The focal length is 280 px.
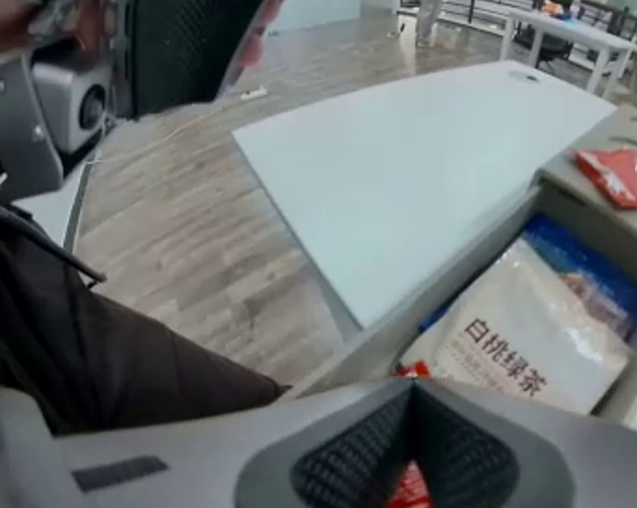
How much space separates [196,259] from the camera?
1.327m

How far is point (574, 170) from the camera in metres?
0.114

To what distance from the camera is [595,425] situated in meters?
0.048

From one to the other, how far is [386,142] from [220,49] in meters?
0.212

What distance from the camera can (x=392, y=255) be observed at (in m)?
0.187

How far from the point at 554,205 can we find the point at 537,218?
0.054 ft

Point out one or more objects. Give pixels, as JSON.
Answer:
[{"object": "small red packet", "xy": [401, 501]}]

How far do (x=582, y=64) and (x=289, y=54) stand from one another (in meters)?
3.869

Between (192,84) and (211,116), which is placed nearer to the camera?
(192,84)

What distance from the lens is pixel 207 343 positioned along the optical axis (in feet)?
3.514

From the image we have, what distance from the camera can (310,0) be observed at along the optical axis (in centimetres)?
405.3

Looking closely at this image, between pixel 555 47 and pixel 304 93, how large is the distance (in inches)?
89.11

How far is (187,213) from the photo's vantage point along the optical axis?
1.539 meters

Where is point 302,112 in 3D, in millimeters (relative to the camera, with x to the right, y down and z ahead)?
(-28, -182, 353)

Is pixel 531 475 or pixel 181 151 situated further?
pixel 181 151

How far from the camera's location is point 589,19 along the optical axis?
204.5cm

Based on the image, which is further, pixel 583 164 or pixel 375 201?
pixel 375 201

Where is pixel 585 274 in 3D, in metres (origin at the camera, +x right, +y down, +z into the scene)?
(0.155, 0.015, 0.116)
